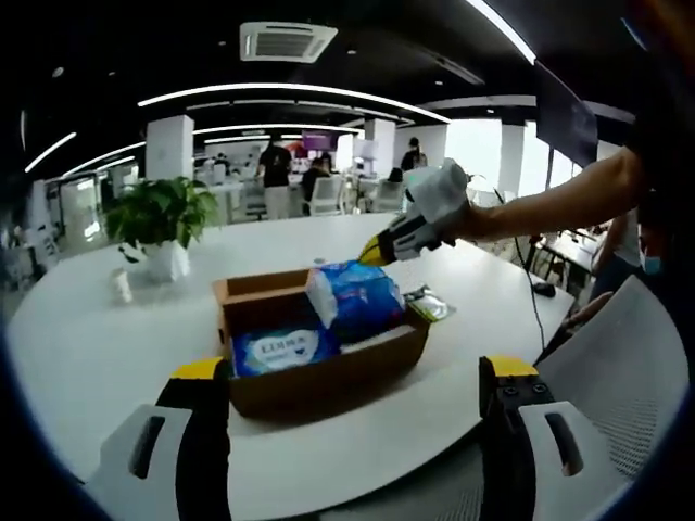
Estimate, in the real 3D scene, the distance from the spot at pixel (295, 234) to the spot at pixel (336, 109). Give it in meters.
5.826m.
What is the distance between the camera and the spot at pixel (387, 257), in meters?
0.327m.
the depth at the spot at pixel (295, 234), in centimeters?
93.5cm.
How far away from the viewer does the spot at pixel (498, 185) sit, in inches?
168.2in.
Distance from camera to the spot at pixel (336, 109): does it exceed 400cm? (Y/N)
Y.
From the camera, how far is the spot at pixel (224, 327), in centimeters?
29.0cm.
